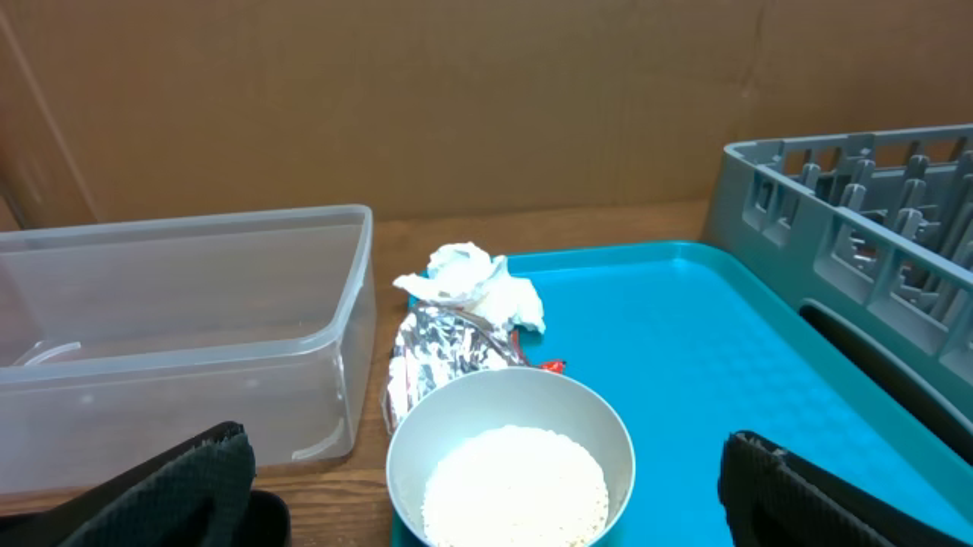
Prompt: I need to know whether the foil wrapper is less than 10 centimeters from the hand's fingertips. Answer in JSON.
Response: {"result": false}

